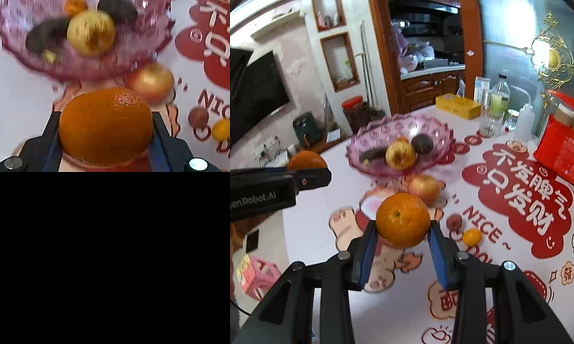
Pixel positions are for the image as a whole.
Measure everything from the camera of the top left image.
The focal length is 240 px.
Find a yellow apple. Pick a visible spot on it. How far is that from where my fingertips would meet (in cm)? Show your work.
Where the fingertips would meet: pixel (101, 121), depth: about 13.1 cm
Yellow apple: pixel (91, 33), depth: about 33.6 cm
Ahead = object depth - fingertip depth = 33.6 - 13.1 = 20.5 cm
Right of the fingertips: about -1.5 cm
Down from the fingertips: about -7.0 cm
Total distance = sqrt(ahead^2 + right^2 + down^2) = sqrt(20.5^2 + (-1.5)^2 + (-7.0)^2) = 21.7 cm
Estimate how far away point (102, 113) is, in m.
0.099
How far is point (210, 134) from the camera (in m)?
0.322
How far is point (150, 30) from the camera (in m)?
0.374
